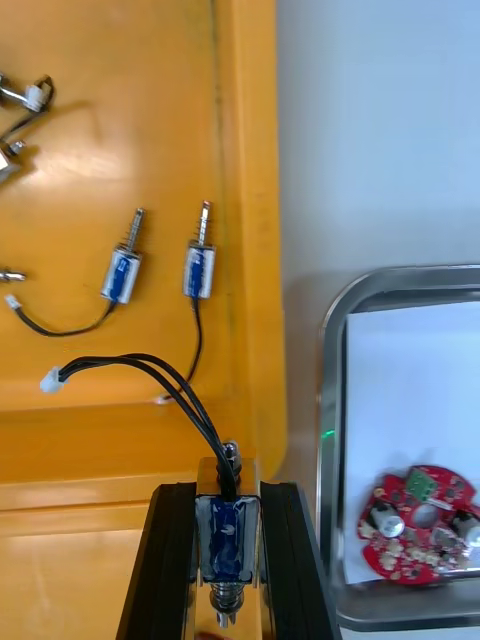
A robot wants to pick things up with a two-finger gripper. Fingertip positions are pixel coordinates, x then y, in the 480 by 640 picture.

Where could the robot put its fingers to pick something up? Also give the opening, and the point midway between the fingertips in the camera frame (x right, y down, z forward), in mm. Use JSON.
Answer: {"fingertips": [[93, 262], [156, 284]], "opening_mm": 37, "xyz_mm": [-60, -21, 225]}

